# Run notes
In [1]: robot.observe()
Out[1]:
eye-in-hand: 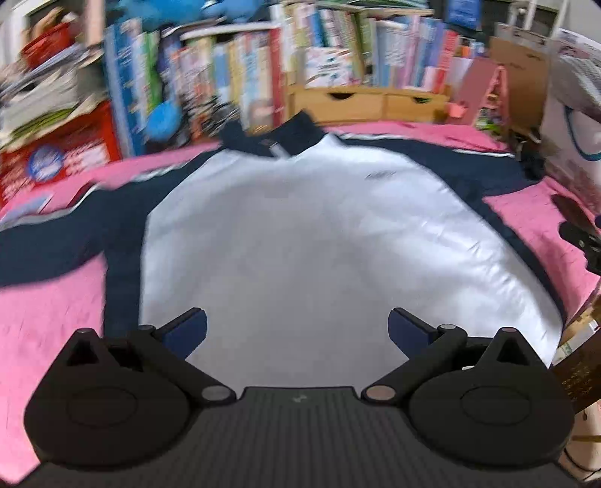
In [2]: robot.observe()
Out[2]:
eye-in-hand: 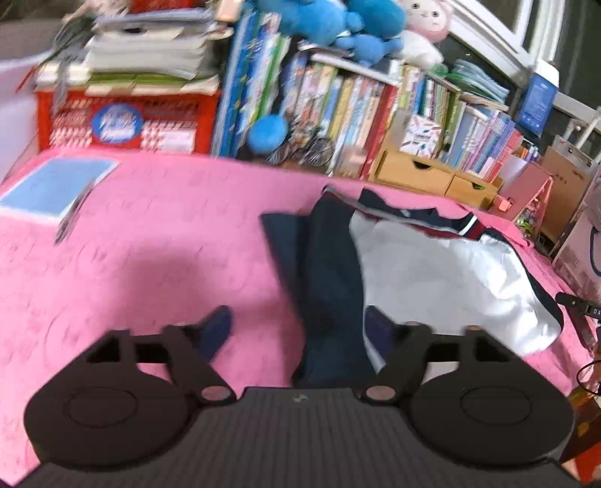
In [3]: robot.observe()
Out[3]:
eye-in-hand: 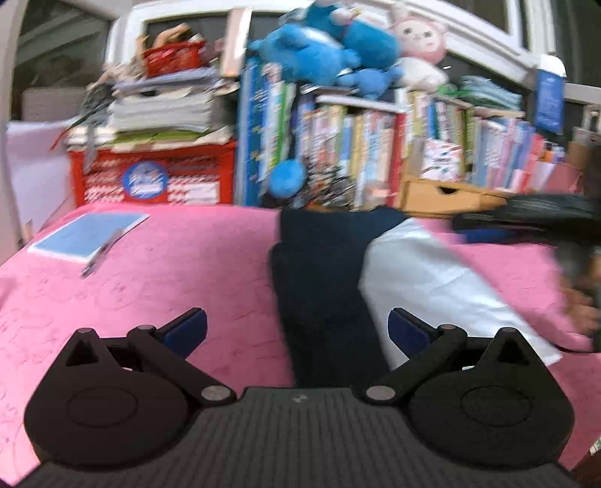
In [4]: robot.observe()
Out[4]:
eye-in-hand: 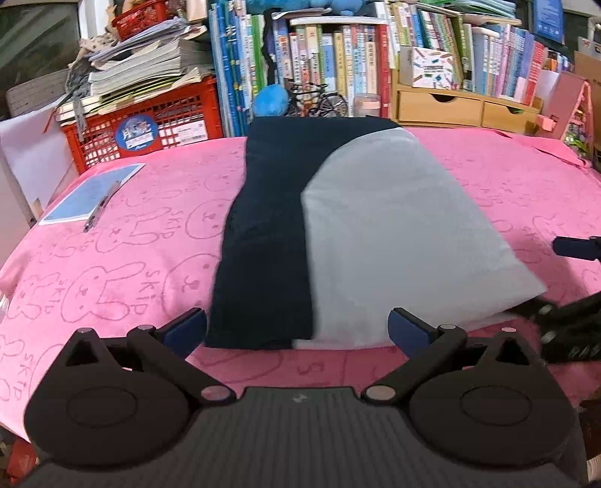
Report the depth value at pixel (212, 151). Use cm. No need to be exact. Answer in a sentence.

The depth is 46 cm.

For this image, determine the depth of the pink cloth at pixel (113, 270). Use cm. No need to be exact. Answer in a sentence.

It's 24 cm away.

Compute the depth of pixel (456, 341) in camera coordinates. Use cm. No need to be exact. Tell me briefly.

About 8 cm from the camera.

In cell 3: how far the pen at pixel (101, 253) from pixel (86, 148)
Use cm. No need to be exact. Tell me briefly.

Just about 26 cm.

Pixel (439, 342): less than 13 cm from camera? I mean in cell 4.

yep

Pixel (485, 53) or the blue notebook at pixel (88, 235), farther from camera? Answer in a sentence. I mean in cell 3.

My answer is pixel (485, 53).

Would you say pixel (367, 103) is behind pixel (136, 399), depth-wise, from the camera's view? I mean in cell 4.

yep

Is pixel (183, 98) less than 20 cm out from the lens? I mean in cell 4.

nope

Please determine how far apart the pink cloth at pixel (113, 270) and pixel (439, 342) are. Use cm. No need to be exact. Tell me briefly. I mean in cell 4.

approx 29 cm

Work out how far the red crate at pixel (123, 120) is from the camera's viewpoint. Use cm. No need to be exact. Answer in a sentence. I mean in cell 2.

The depth is 37 cm.

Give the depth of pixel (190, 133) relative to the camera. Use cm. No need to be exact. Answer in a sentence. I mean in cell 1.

That's 52 cm.

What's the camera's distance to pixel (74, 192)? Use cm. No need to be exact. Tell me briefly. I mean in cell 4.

Somewhere near 42 cm.

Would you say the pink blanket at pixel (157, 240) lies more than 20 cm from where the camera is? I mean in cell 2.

yep

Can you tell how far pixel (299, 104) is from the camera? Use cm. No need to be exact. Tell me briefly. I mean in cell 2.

Roughly 50 cm.

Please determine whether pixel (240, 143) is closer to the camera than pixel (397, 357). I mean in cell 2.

nope

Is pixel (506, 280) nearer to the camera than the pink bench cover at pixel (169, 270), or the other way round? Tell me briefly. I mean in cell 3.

The pink bench cover at pixel (169, 270).

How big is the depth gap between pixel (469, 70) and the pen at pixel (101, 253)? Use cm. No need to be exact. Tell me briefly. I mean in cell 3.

Roughly 31 cm.

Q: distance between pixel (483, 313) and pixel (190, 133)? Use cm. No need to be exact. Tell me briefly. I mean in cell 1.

roughly 58 cm

